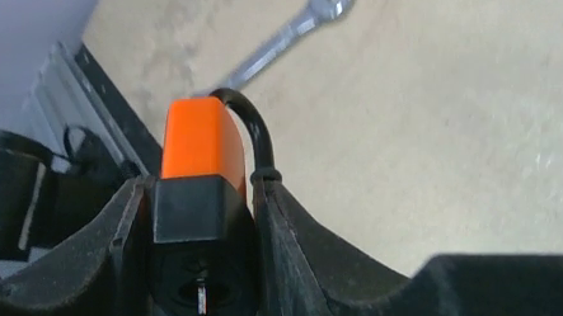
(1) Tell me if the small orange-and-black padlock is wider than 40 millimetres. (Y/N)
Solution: N.
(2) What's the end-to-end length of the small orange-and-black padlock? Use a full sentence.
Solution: Along its longest axis, the small orange-and-black padlock measures 48 millimetres.
